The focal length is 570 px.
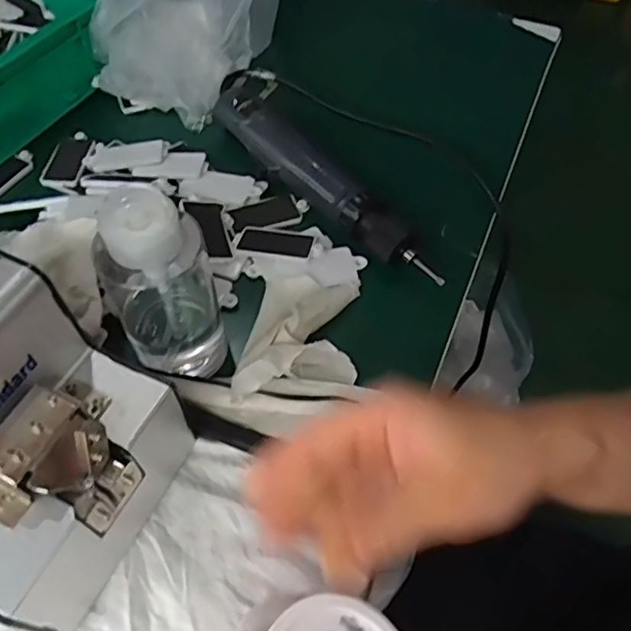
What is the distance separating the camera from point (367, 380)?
17.72 inches

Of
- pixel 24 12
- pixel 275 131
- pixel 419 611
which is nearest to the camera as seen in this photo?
pixel 419 611

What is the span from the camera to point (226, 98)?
0.511 m

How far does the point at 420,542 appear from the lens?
23.3 centimetres

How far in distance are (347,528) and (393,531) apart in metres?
0.019

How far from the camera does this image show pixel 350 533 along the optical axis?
223 millimetres

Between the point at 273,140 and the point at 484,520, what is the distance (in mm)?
354

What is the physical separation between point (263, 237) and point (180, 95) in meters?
0.179

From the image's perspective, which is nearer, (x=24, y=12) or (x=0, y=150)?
(x=0, y=150)

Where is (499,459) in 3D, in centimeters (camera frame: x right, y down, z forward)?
(8.0, 6.3, 24.8)

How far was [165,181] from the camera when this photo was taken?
47.6cm

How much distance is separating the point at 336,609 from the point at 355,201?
29.4cm

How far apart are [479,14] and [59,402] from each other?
60.4cm

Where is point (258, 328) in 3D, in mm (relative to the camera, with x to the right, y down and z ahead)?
(-41, 10, 406)

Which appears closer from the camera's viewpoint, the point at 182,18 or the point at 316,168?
the point at 316,168

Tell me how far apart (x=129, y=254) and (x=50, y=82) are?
318 millimetres

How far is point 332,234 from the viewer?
45.3cm

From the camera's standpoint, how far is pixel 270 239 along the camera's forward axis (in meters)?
0.439

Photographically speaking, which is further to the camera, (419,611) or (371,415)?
(419,611)

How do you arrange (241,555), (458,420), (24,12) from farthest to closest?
(24,12)
(241,555)
(458,420)

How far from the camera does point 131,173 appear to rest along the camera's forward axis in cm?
48.8

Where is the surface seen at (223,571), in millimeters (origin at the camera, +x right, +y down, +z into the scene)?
(-53, 146, 325)

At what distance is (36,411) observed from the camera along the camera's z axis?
0.267 meters
